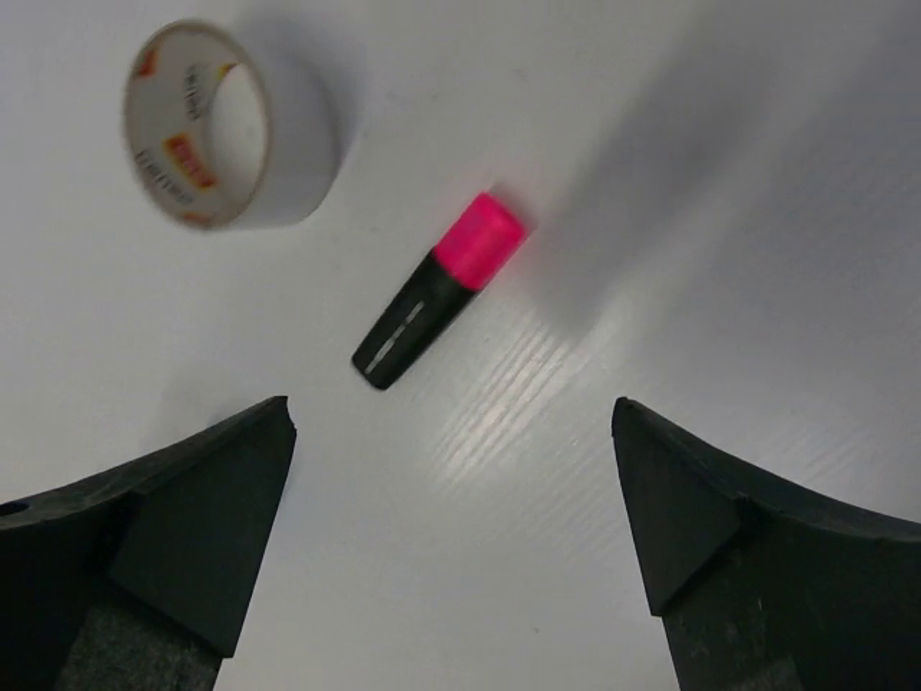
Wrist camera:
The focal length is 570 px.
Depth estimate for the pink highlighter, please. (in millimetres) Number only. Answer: 229
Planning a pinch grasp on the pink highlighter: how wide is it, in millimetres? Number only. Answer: 25
